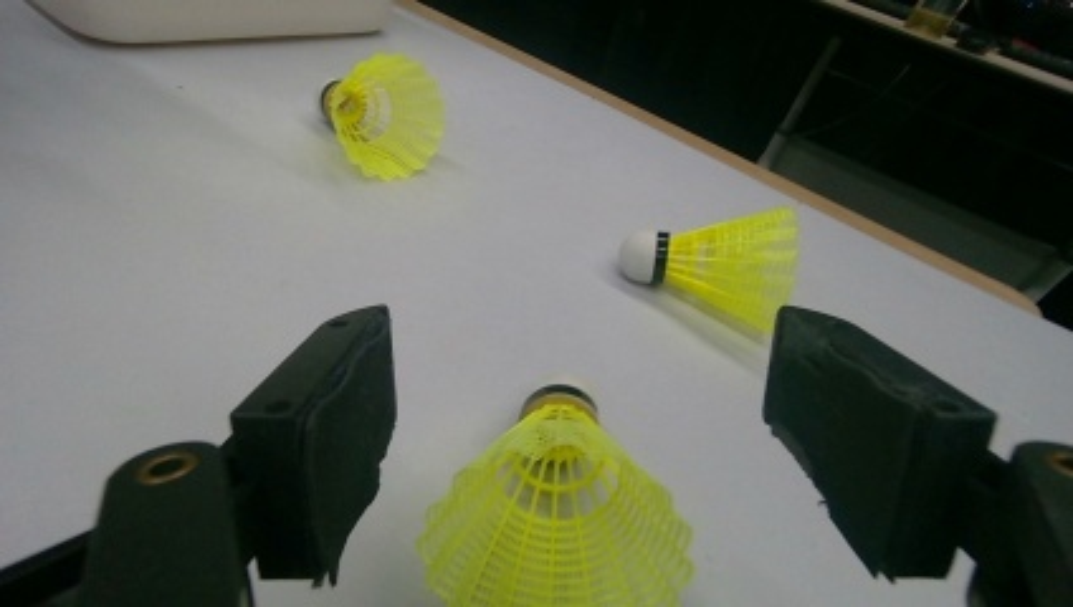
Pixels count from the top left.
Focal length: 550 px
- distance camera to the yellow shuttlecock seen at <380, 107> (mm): 304
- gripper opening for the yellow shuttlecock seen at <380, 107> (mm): 61
